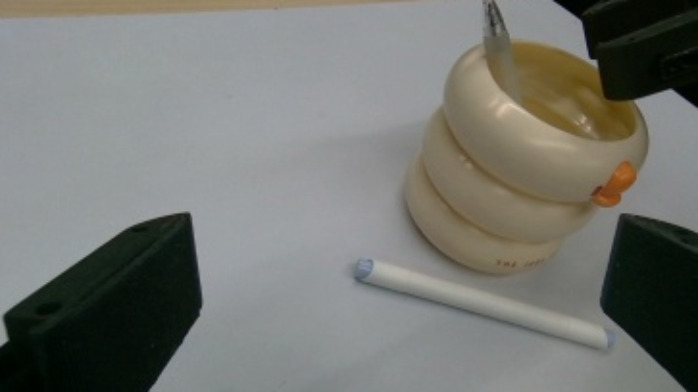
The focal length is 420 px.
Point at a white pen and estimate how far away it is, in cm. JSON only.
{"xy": [377, 273], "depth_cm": 21.5}
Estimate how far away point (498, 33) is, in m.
0.18
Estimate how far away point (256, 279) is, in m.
0.21
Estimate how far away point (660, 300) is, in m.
0.08
